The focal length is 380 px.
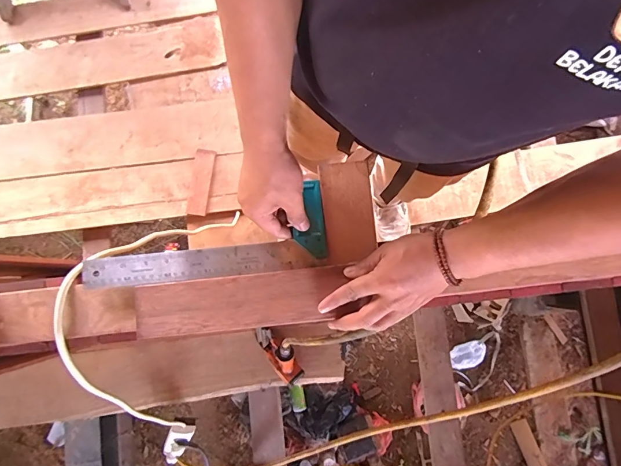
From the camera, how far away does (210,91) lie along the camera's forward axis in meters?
1.295

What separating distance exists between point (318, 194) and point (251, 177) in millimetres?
105

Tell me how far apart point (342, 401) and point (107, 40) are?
175.9cm

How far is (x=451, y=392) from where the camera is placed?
1.078m

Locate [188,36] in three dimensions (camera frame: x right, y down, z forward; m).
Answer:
(-0.414, -0.666, 1.302)

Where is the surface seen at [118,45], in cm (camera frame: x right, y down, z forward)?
(-64.7, -63.2, 130.2)

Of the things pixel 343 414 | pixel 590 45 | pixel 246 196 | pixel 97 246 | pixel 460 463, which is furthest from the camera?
pixel 343 414

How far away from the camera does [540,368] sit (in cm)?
189.4

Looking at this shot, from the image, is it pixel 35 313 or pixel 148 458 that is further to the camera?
pixel 148 458

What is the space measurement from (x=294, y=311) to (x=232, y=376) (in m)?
0.717

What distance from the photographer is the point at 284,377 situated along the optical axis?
102.2 centimetres

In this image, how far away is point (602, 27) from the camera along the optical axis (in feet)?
0.531

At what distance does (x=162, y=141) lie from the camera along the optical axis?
50.08 inches

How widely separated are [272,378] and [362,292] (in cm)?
74.3

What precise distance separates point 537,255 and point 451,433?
2.958 feet

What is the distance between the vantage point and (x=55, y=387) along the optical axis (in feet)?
3.497

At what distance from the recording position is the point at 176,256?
0.476 m

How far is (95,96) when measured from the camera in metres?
1.298

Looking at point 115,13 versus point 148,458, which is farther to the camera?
point 148,458

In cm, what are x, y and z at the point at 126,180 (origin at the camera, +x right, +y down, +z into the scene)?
(-59.4, -17.1, 124.2)

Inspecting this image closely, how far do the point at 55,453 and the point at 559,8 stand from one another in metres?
2.384

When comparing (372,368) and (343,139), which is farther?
(372,368)

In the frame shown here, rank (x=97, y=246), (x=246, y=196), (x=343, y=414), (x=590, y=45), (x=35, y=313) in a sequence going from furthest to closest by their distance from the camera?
1. (x=343, y=414)
2. (x=97, y=246)
3. (x=35, y=313)
4. (x=246, y=196)
5. (x=590, y=45)
